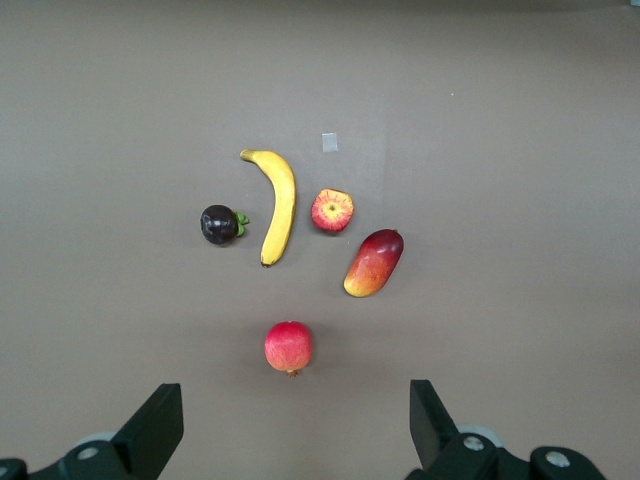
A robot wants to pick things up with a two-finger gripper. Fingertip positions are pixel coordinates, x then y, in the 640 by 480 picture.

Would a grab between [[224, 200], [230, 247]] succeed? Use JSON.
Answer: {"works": true}

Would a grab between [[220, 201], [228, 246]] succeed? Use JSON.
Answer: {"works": true}

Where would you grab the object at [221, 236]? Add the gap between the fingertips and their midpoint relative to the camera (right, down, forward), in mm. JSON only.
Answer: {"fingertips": [[223, 199], [225, 249]], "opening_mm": 81, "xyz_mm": [-157, -32, 621]}

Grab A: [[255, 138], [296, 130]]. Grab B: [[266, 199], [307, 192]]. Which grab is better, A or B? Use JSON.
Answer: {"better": "B", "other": "misses"}

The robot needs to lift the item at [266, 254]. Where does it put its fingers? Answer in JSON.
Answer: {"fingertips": [[269, 206], [303, 199]]}

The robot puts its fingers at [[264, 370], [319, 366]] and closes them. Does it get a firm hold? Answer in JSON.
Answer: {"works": false, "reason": "slips"}

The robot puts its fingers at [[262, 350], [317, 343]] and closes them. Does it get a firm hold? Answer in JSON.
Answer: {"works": true}

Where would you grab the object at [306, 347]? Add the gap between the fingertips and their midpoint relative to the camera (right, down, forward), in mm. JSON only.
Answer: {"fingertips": [[261, 338], [316, 352]], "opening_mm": 90, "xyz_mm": [-54, 162, 621]}

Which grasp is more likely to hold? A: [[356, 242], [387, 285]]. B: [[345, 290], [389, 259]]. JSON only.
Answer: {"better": "A", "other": "finger_hits_object"}

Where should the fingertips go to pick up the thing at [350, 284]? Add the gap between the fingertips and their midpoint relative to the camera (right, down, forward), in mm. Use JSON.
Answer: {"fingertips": [[351, 251], [396, 273]], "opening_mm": 81, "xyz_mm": [81, 29, 622]}

